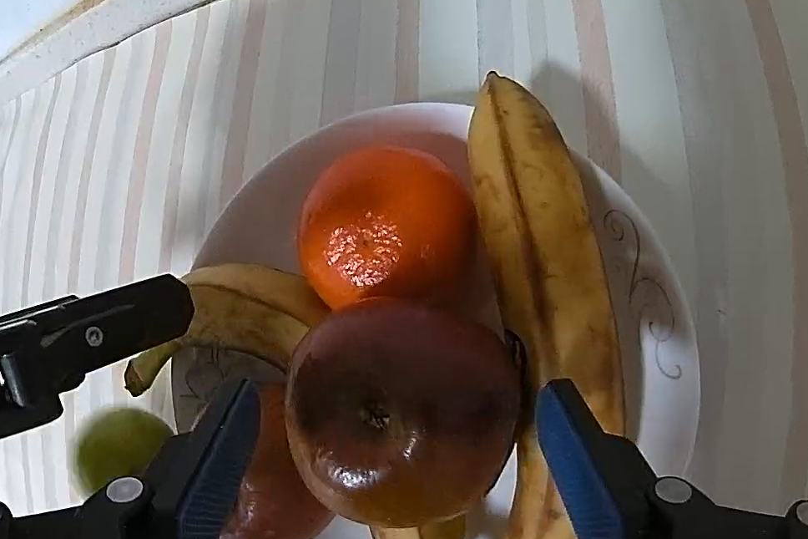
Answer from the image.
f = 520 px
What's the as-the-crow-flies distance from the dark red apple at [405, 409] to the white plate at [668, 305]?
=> 3.6 inches
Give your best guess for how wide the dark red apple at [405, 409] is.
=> 2.2 inches
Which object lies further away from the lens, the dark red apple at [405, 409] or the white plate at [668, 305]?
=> the white plate
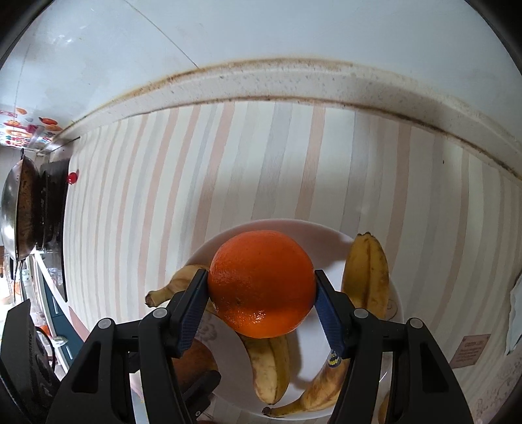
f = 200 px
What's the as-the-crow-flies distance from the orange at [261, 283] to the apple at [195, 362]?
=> 3.6 inches
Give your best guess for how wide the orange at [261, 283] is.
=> 2.2 inches
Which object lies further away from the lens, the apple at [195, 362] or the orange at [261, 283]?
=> the apple
